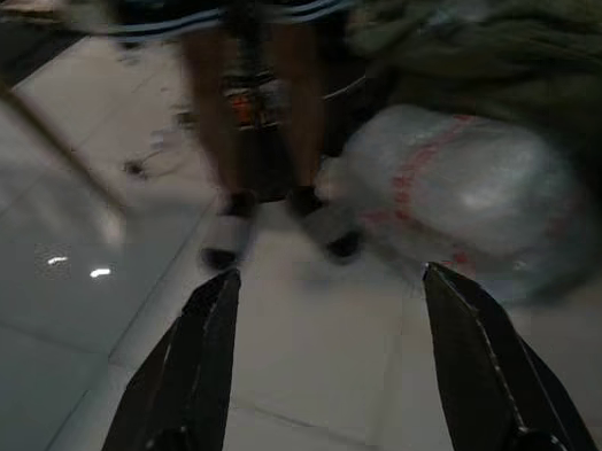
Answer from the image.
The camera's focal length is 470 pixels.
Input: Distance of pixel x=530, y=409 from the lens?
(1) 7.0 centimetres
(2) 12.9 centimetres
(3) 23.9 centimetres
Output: 1
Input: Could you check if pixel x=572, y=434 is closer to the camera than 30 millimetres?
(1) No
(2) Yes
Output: 1
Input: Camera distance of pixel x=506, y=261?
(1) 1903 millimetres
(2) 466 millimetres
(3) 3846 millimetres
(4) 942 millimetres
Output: 4
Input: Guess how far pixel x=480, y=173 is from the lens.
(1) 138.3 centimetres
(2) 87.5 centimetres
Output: 2
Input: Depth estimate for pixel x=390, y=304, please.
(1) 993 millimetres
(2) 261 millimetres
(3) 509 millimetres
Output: 1
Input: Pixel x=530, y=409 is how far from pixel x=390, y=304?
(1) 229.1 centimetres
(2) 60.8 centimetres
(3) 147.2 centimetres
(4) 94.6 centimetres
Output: 4
